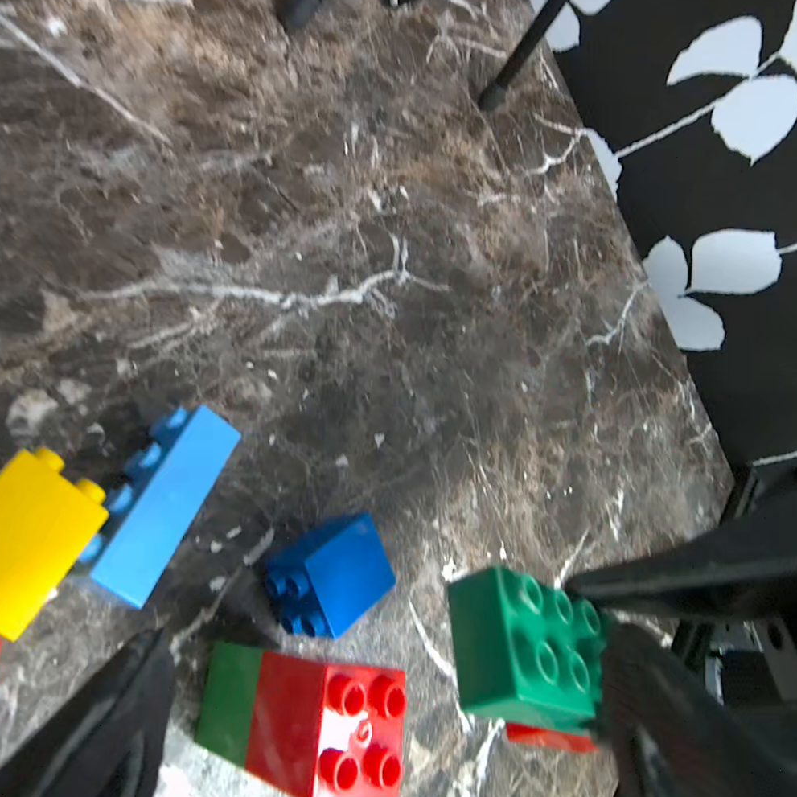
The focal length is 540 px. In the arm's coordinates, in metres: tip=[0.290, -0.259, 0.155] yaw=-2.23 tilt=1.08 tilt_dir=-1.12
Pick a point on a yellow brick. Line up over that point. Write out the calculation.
Yellow brick: pixel (10, 543)
Going straight down, the gripper lands at: (126, 631)
Offset right in the image ≈ -0.046 m
Offset up in the image ≈ 0.022 m
Image right, in the arm's axes = (cos(yaw), sin(yaw)) = (cos(-2.23), sin(-2.23)) = (-0.612, -0.790)
Image up, in the arm's axes = (-sin(yaw), cos(yaw)) = (0.790, -0.612)
Move = offset right · image right + offset up · image up = -0.046 · (-0.612, -0.790) + 0.022 · (0.790, -0.612) = (0.046, 0.023) m
Goal = tip + move = (0.290, -0.259) + (0.046, 0.023) = (0.336, -0.236) m
Distance to move = √(0.046² + 0.023²) = 0.051 m
Lined up before the move (within 0.02 m)? 0.051 ≥ 0.02, so no
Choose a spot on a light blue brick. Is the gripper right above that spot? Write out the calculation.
Light blue brick: pixel (164, 504)
Going straight down, the gripper lands at: (126, 631)
Offset right in the image ≈ -0.005 m (measured parallel to the ground, though from here the point appears right of the landing spot)
Offset up in the image ≈ 0.036 m
Image right, in the arm's axes = (cos(yaw), sin(yaw)) = (cos(-2.23), sin(-2.23)) = (-0.612, -0.790)
Image up, in the arm's axes = (-sin(yaw), cos(yaw)) = (0.790, -0.612)
Move = offset right · image right + offset up · image up = -0.005 · (-0.612, -0.790) + 0.036 · (0.790, -0.612) = (0.032, -0.018) m
Goal = tip + move = (0.290, -0.259) + (0.032, -0.018) = (0.322, -0.277) m
Distance to move = √(0.032² + (-0.018)²) = 0.037 m
Lined up (within 0.02 m)? 0.037 ≥ 0.02, so no
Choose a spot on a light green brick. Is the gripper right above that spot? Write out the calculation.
Light green brick: pixel (228, 696)
Going straight down, the gripper lands at: (126, 631)
Offset right in the image ≈ 0.033 m
Offset up in the image ≈ -0.019 m
Image right, in the arm's axes = (cos(yaw), sin(yaw)) = (cos(-2.23), sin(-2.23)) = (-0.612, -0.790)
Image up, in the arm's axes = (-sin(yaw), cos(yaw)) = (0.790, -0.612)
Move = offset right · image right + offset up · image up = 0.033 · (-0.612, -0.790) + (-0.019) · (0.790, -0.612) = (-0.035, -0.014) m
Goal = tip + move = (0.290, -0.259) + (-0.035, -0.014) = (0.255, -0.273) m
Distance to move = √((-0.035)² + (-0.014)²) = 0.038 m
Lined up (within 0.02 m)? 0.038 ≥ 0.02, so no
